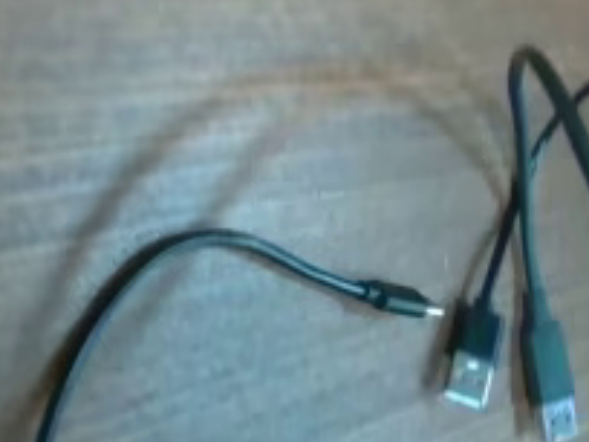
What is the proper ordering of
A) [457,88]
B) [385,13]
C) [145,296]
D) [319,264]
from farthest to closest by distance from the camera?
[457,88], [385,13], [319,264], [145,296]

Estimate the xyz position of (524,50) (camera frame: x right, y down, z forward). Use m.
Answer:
(0.072, -0.053, 0.304)

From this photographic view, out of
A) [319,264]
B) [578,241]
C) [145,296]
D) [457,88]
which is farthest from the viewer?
[578,241]

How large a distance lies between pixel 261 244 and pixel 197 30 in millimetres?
52

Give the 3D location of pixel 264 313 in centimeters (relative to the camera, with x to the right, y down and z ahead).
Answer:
(-0.8, 2.3, 22.9)

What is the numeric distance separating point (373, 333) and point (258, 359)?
42 millimetres

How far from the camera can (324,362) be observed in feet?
0.798

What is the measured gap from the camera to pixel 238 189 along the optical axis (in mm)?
225

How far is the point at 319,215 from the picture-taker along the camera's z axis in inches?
9.58

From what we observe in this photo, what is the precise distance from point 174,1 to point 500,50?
128 millimetres

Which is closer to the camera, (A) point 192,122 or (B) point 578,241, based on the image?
(A) point 192,122

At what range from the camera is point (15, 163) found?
0.184 metres

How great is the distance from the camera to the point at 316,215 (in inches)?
9.54

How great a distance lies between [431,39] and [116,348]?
137 mm

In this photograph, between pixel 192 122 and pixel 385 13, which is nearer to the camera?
pixel 192 122

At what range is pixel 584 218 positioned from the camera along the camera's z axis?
33.7 centimetres

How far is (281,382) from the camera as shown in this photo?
0.232 metres

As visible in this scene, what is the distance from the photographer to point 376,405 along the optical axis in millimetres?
256

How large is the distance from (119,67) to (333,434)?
0.358 feet

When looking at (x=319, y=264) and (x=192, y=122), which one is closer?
(x=192, y=122)

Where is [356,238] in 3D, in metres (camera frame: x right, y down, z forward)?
(0.016, 0.005, 0.253)

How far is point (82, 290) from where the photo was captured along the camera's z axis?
0.193 m

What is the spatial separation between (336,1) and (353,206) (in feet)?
0.176
